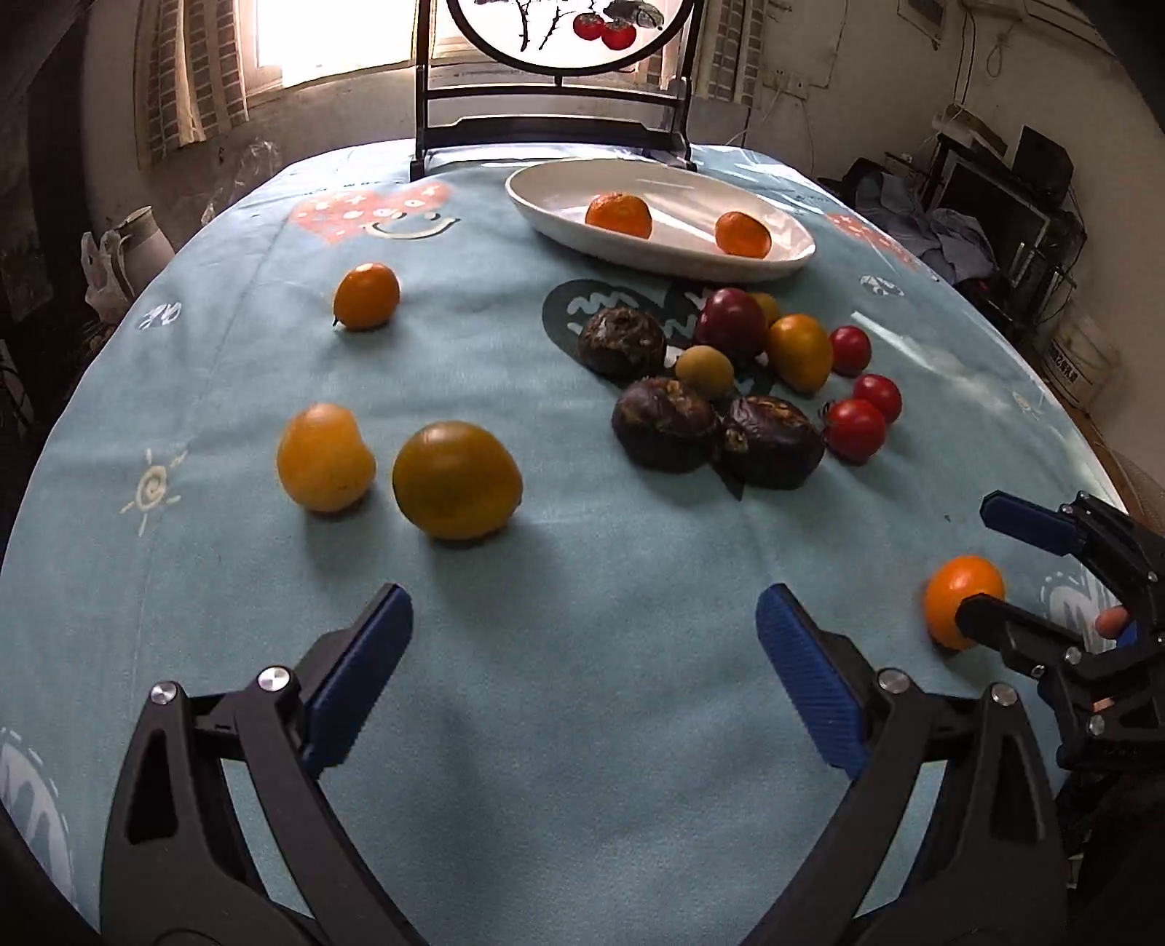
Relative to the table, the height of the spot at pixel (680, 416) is 2.0 centimetres.
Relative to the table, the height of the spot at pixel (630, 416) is 1.7 centimetres.
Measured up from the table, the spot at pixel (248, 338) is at 0.0 centimetres.
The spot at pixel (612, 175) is 1.9 centimetres above the table.
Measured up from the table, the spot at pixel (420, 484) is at 2.7 centimetres.
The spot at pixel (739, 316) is 2.7 centimetres above the table.
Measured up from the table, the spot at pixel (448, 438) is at 3.2 centimetres.
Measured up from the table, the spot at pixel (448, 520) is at 1.6 centimetres.
